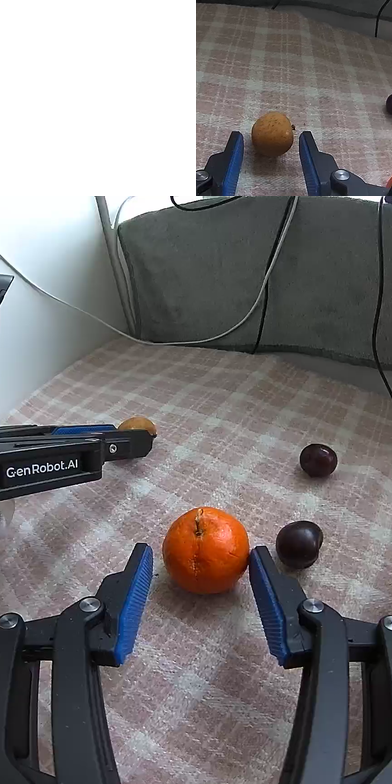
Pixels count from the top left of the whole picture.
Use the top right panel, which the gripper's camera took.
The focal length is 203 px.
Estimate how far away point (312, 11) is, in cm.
26.3
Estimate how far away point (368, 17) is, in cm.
26.9
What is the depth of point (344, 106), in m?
0.169
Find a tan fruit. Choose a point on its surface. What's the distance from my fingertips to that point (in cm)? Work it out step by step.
Where the fingertips would meet: at (271, 137), depth ~ 13.1 cm
Tan fruit: at (272, 133), depth ~ 11.5 cm
Forward = object depth - fingertip depth = 11.5 - 13.1 = -1.6 cm
Right of the fingertips ~ 0.1 cm
Down from the fingertips ~ -0.6 cm
Total distance = sqrt(forward**2 + right**2 + down**2) = sqrt((-1.6)**2 + 0.1**2 + (-0.6)**2) = 1.7 cm
